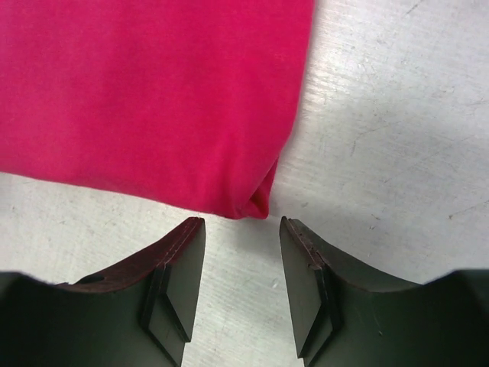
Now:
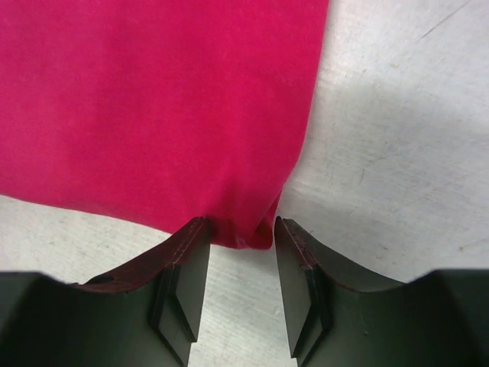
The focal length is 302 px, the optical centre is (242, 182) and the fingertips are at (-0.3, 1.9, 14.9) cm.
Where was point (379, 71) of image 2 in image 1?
[367, 47]
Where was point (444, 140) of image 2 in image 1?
[430, 111]
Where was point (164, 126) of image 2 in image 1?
[167, 103]
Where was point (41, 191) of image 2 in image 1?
[53, 168]
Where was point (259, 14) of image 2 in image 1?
out of view
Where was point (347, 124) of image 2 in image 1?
[338, 99]
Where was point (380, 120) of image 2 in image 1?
[369, 94]
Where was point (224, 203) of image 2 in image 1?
[222, 175]
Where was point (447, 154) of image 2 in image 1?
[434, 125]
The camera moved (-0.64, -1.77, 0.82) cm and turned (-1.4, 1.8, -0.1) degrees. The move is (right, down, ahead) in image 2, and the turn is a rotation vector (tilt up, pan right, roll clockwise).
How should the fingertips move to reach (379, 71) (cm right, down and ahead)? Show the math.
Same point in image 1: (367, 47)
Lens distortion: small
Corrected for the turn = (367, 47) rotated by (1.4, -1.8, 0.1) degrees = (358, 40)
Parallax in y = 40 − 71 = -31 px
Pixels from centre = 40 − 182 = -142 px
Depth = (focal length × move down − pixels from centre × move ahead) / parallax = (302 × (-1.77) − (-142) × 0.82) / (-31) = (-534.54 − (-116.44)) / (-31) = -418.1 / (-31) = 13.5 cm
Right of the camera = (x − centre x) × depth / focal length = (379 − 242) × 13.5 / 302 = 6.1 cm
Down from the camera = (y − centre y) × depth / focal length = (71 − 182) × 13.5 / 302 = -5.0 cm
From the fingertips = (right, down, depth) − fingertips = (6.1, -5.0, 13.5) − (-0.3, 1.9, 14.9) = (6.4, -6.9, -1.4) cm
Between the fingers? no
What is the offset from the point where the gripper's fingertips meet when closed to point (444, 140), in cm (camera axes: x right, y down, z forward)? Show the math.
Same point in image 1: (430, 111)
Lens distortion: small
Corrected for the turn = (430, 111) rotated by (1.4, -1.8, 0.1) degrees = (418, 105)
Parallax in y = 105 − 140 = -35 px
Pixels from centre = 105 − 182 = -77 px
Depth = (focal length × move down − pixels from centre × move ahead) / parallax = (302 × (-1.77) − (-77) × 0.82) / (-35) = (-534.54 − (-63.14)) / (-35) = -471.4 / (-35) = 13.5 cm
Right of the camera = (x − centre x) × depth / focal length = (444 − 242) × 13.5 / 302 = 9.0 cm
Down from the camera = (y − centre y) × depth / focal length = (140 − 182) × 13.5 / 302 = -1.9 cm
From the fingertips = (right, down, depth) − fingertips = (9.0, -1.9, 13.5) − (-0.3, 1.9, 14.9) = (9.3, -3.8, -1.4) cm
Between the fingers? no
